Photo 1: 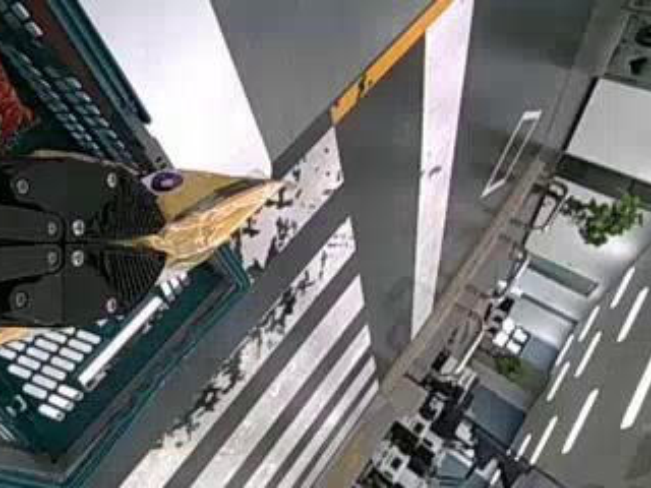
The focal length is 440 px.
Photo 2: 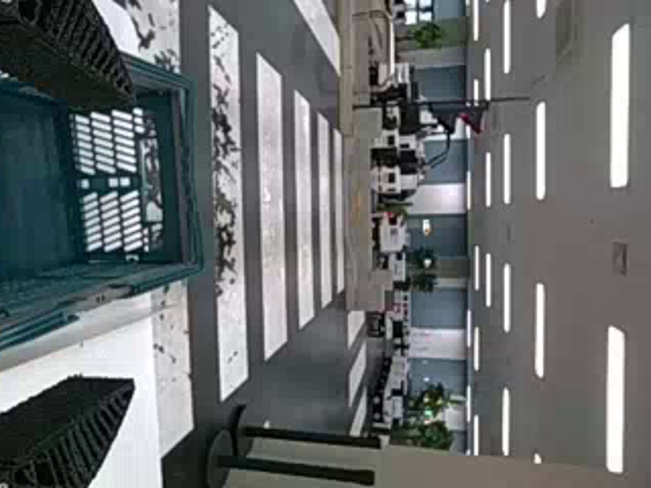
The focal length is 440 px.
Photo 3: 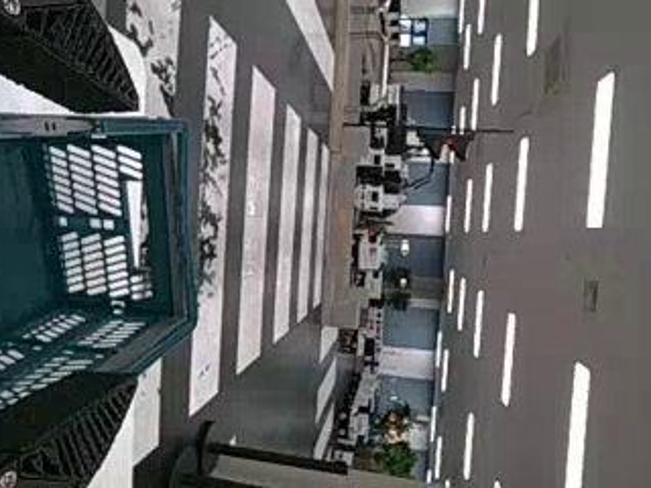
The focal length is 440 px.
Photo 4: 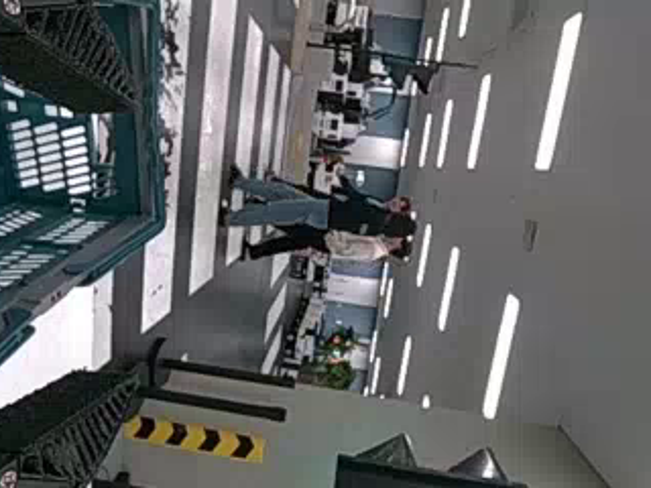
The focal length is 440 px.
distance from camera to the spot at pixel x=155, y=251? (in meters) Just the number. 2.52
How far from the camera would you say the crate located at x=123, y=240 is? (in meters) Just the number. 0.36
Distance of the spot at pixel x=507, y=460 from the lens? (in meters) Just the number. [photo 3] 5.82
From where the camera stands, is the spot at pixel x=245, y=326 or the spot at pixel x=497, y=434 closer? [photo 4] spot at pixel x=497, y=434
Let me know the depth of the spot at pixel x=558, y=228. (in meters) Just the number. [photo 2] 5.37
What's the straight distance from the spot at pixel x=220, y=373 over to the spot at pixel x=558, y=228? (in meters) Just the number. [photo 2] 4.51
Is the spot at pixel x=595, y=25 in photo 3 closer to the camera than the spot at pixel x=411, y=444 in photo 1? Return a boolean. true
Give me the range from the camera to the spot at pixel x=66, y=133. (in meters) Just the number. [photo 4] 0.39
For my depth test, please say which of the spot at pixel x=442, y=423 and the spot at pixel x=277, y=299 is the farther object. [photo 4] spot at pixel x=277, y=299
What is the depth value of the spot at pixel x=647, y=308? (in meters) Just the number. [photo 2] 3.27
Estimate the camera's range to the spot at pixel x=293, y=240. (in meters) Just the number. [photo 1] 2.28
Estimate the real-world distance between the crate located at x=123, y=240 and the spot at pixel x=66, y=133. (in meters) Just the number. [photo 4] 0.12
